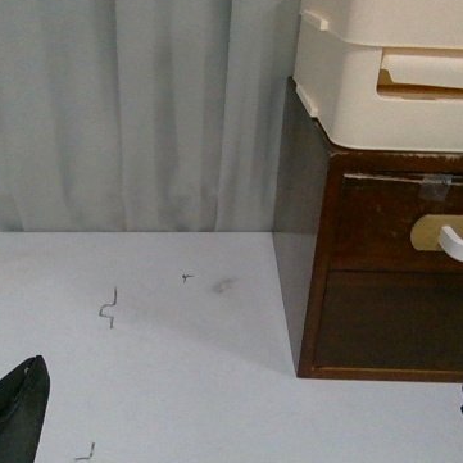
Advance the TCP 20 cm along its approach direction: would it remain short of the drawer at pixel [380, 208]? Yes.
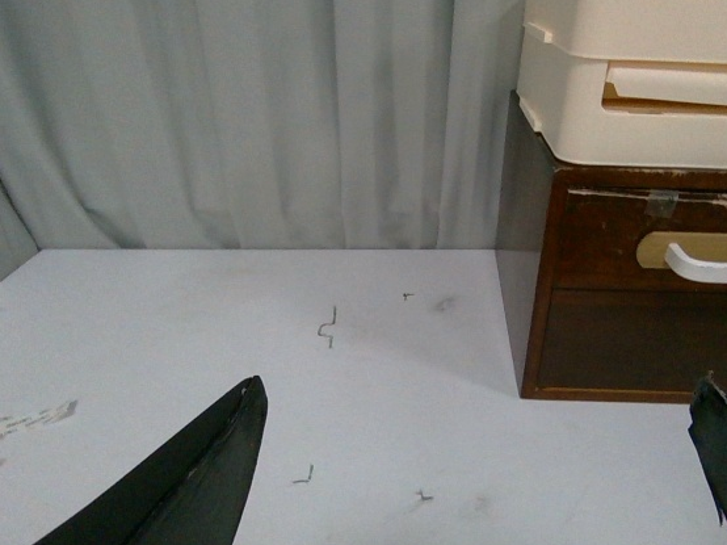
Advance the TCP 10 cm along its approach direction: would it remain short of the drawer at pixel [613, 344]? Yes.
